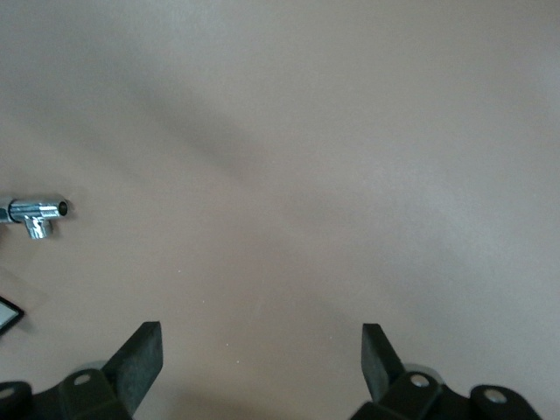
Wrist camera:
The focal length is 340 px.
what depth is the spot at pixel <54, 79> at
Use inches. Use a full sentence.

Relative to the camera, the spot at pixel <54, 79> sits at a depth of 11.9 in.

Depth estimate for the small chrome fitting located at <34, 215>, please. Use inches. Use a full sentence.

The small chrome fitting located at <34, 215> lies at roughly 12.6 in from the camera.

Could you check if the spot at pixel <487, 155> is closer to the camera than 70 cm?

yes

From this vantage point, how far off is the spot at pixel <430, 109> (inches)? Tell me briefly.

The depth of the spot at pixel <430, 109> is 12.1 in.

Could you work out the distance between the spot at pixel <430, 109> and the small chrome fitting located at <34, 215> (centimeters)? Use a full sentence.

As the crow flies, the spot at pixel <430, 109> to the small chrome fitting located at <34, 215> is 38.4 cm.

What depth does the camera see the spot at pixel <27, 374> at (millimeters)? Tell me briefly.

The depth of the spot at pixel <27, 374> is 395 mm.

